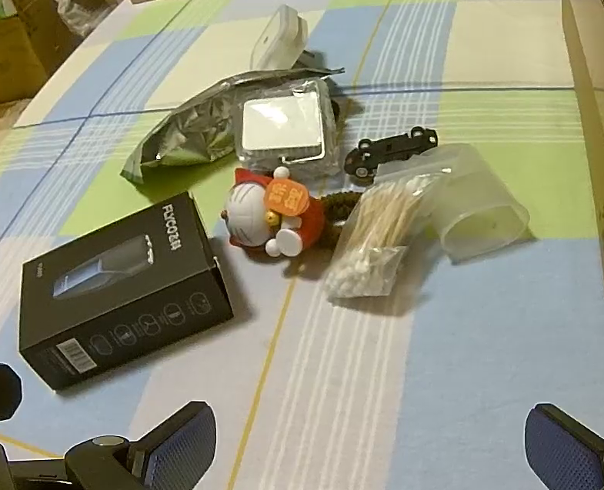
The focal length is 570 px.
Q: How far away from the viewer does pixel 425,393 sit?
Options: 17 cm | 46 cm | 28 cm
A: 28 cm
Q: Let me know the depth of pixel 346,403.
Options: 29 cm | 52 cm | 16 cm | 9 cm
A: 29 cm
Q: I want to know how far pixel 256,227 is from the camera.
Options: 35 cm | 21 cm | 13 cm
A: 35 cm
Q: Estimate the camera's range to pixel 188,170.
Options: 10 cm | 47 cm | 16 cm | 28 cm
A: 47 cm
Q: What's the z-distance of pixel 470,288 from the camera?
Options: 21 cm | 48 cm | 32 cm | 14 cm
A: 32 cm
